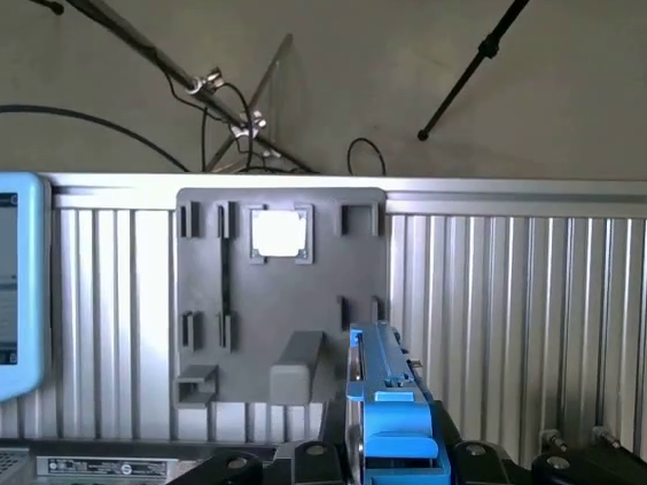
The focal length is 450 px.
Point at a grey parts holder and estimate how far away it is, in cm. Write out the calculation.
Location: (282, 267)
Edge pixels: (178, 298), (387, 298)
Size in the image = 387 − 178 = 209 px
Physical size ≈ 20.8 cm
Distance = focal length × physical size ÷ size in the image = 450 × 20.8 ÷ 209 = 44.8 cm
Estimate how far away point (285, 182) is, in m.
0.450
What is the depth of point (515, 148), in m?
1.275
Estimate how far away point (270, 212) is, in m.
0.434
